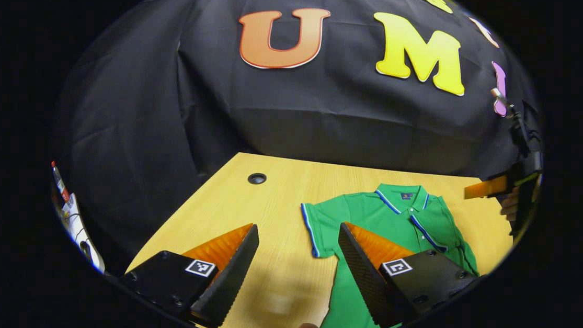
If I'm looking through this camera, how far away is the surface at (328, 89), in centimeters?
42.4
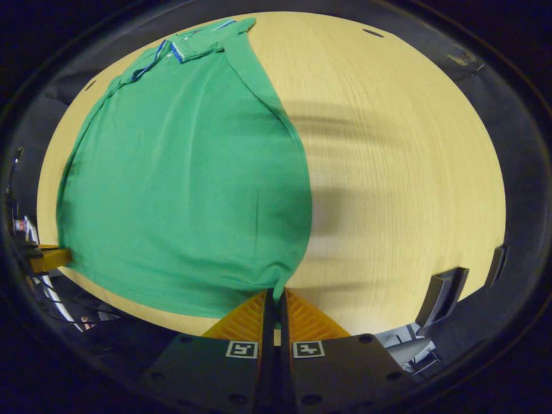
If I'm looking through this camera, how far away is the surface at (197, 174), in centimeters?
13.6
